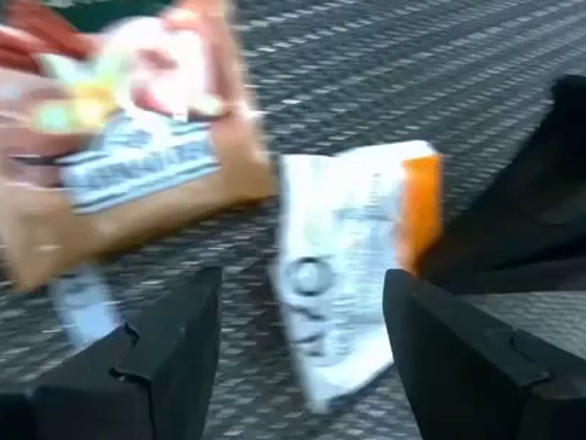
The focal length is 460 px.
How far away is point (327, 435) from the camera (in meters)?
0.155

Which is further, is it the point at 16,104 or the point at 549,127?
the point at 549,127

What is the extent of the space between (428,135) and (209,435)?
0.120 metres

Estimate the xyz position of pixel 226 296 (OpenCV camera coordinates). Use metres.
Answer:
(-0.018, 0.021, 0.125)

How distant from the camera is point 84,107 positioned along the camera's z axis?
94 mm

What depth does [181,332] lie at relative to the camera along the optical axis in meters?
0.071

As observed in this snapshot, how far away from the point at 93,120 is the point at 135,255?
3.3 cm

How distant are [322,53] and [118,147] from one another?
0.223 ft

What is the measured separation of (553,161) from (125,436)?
14.2 cm

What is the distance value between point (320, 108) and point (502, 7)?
10.0 cm

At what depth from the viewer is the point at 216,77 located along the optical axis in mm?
111

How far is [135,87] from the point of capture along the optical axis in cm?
9.9

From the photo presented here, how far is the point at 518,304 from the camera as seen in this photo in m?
0.213

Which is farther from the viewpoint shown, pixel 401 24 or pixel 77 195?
pixel 401 24

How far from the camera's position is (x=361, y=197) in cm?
13.7

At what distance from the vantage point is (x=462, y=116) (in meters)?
0.174

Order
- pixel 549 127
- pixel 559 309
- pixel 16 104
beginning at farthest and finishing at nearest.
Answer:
pixel 559 309 > pixel 549 127 > pixel 16 104

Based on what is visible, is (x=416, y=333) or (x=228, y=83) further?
(x=228, y=83)

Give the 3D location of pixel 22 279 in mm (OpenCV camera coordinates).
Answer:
(-55, 12, 91)

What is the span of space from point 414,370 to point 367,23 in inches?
4.12

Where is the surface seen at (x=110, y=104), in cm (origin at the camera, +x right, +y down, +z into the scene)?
(-3.9, -2.5, 9.6)

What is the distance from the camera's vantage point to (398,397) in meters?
0.174

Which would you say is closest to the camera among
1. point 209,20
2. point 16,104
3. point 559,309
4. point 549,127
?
point 16,104
